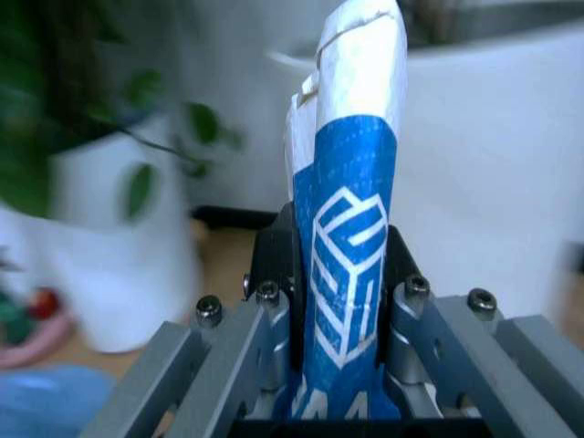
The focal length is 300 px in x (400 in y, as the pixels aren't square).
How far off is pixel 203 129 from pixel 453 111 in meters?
0.461

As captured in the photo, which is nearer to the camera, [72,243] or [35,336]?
[72,243]

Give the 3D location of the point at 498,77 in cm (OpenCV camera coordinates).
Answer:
(16.7, -8.6, 23.2)

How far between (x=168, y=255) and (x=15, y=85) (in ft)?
1.461

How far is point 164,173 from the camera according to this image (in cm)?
76.6

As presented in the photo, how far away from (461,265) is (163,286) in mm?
717

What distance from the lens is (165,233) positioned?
0.788 metres

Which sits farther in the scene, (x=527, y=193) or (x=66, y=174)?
(x=66, y=174)

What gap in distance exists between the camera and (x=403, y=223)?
0.290 m

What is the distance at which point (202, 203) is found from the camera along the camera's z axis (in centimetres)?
114.1

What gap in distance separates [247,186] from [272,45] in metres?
0.363

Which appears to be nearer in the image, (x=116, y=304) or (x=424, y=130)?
(x=424, y=130)

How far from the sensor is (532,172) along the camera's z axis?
0.268 m

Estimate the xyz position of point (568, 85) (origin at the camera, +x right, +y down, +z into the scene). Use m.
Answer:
(0.237, -0.086, 0.246)

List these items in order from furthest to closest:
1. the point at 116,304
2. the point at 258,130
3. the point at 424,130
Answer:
the point at 258,130 > the point at 116,304 > the point at 424,130

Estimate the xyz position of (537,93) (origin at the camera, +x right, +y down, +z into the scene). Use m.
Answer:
(0.205, -0.079, 0.240)

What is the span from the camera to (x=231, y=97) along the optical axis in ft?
3.063

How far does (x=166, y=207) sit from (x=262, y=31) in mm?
449

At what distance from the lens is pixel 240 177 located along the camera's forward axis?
1.032 m

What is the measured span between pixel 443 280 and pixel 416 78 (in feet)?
0.521

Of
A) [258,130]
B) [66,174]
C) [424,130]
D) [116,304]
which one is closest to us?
[424,130]

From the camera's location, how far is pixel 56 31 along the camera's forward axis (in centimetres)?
50.8

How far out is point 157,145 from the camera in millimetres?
716
